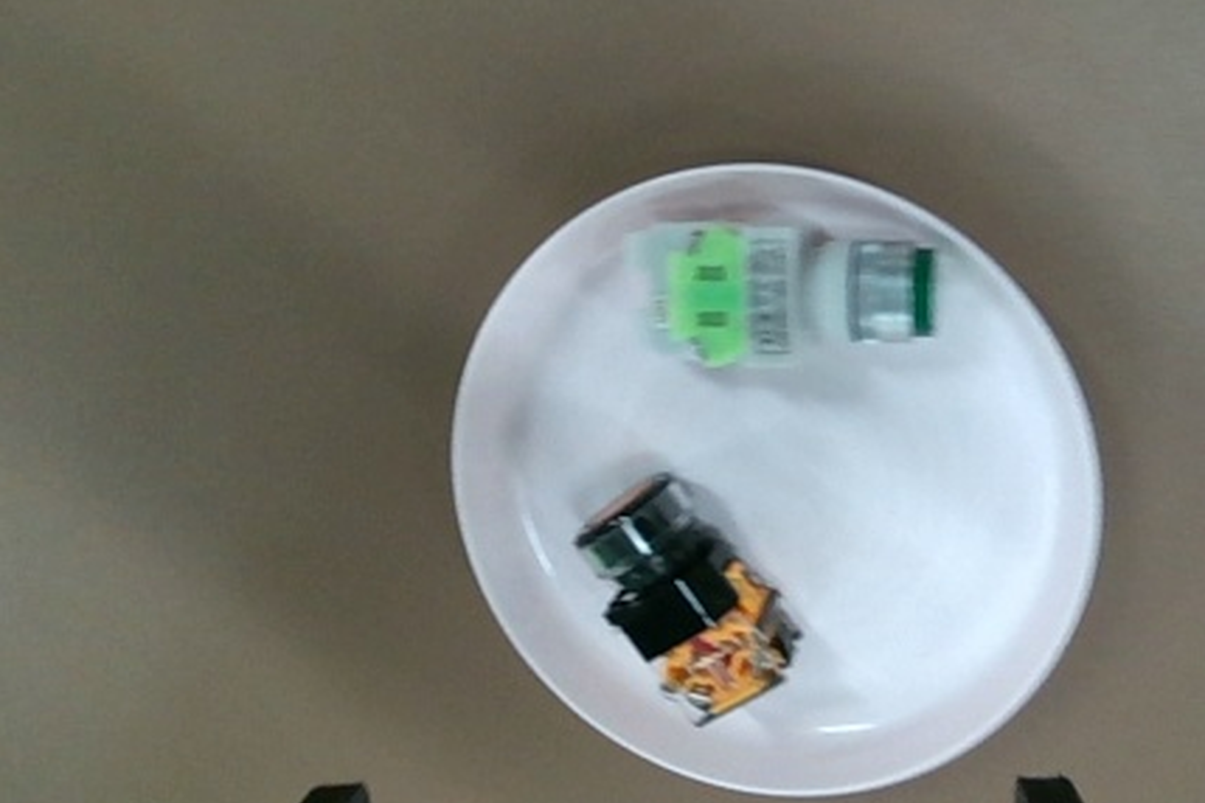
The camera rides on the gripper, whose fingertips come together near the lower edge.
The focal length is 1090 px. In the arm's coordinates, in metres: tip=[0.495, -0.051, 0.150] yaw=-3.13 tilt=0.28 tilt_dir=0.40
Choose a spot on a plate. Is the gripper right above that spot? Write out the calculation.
Plate: pixel (911, 484)
Spot straight below the gripper: (863, 493)
Offset right in the picture: about 0.013 m
Offset up in the picture: about 0.004 m
Picture right, in the arm's axes = (cos(yaw), sin(yaw)) = (cos(-3.13), sin(-3.13)) = (-1.000, -0.012)
Picture up, in the arm's axes = (-sin(yaw), cos(yaw)) = (0.012, -1.000)
Move = offset right * picture right + offset up * picture up = 0.013 * (-1.000, -0.012) + 0.004 * (0.012, -1.000) = (-0.013, -0.004) m
New position = tip + move = (0.495, -0.051) + (-0.013, -0.004) = (0.482, -0.055) m
Length of the move = sqrt((-0.013)^2 + (-0.004)^2) = 0.014 m
Lined up (within 0.02 m)? 0.014 < 0.02, so yes
